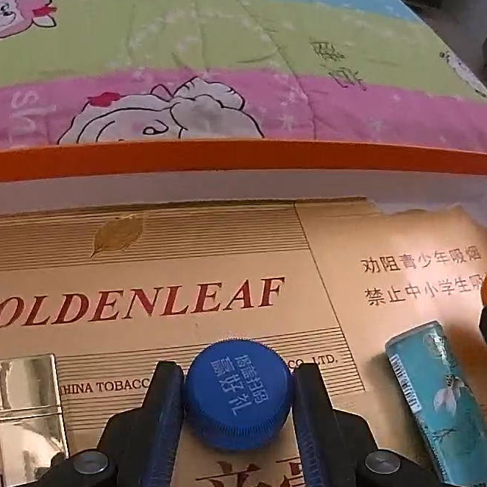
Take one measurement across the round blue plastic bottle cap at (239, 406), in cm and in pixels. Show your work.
Real span ≈ 3.2 cm
Edge pixels: (239, 339), (239, 452)
Apparent span = 452 − 339 = 113 px
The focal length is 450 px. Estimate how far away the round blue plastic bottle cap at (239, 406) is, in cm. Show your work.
Distance from the camera = focal length × real span ÷ apparent span = 450 × 3.2 ÷ 113 = 12.7 cm
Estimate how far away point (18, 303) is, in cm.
14.0
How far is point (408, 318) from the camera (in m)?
0.166
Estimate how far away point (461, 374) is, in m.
0.138
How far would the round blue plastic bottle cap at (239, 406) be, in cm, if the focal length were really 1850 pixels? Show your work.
Distance from the camera = focal length × real span ÷ apparent span = 1850 × 3.2 ÷ 113 = 52.4 cm
